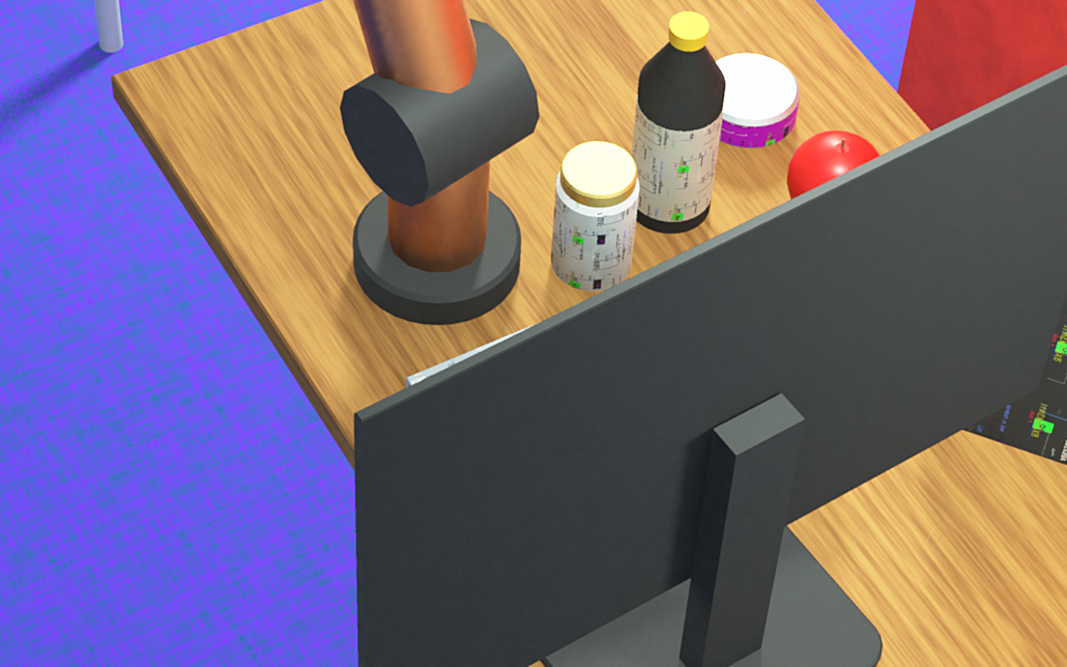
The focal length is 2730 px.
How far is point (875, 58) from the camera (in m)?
3.286
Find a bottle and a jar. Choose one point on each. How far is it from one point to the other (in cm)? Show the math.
Bottle: at (678, 128), depth: about 213.3 cm
Jar: at (594, 216), depth: about 210.9 cm
Gap in the image plane: about 9.6 cm
Depth gap = 213.3 - 210.9 = 2.4 cm
Distance = sqrt(gap in the image plane^2 + depth gap^2) = sqrt(9.6^2 + 2.4^2) = 9.9 cm
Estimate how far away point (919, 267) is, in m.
1.763
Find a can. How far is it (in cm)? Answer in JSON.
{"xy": [757, 101], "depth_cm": 227.9}
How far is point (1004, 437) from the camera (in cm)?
209.7
